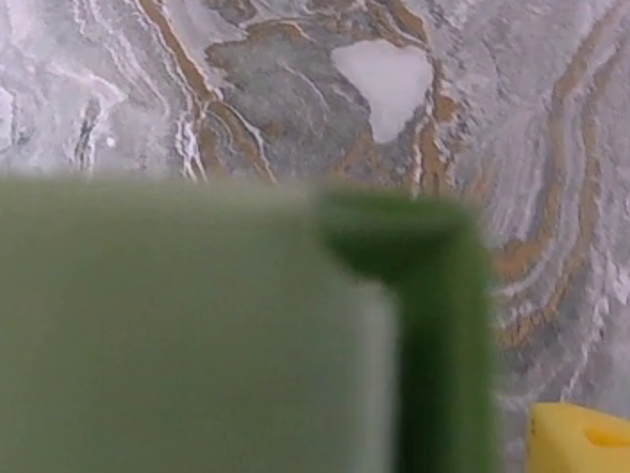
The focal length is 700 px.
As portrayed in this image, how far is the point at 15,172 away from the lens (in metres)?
0.126

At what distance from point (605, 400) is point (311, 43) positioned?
84 mm

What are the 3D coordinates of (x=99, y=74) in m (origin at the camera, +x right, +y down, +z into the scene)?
(-0.040, -0.030, 0.131)

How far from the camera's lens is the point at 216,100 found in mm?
130

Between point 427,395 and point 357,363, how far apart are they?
0.54 inches

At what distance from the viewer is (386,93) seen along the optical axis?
13.1cm

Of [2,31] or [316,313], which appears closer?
[316,313]

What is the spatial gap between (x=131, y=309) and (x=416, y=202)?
0.051 m

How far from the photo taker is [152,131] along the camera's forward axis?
0.128 meters

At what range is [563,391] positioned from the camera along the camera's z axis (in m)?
0.117

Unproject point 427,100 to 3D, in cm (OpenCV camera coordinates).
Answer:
(2.2, -2.6, 13.1)

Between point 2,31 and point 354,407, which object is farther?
point 2,31

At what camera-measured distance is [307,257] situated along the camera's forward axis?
11.4 centimetres

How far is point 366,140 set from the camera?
0.128m

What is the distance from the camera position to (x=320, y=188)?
12.5 cm

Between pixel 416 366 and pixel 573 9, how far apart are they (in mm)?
81

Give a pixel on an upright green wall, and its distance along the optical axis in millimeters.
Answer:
[432, 427], 111 millimeters
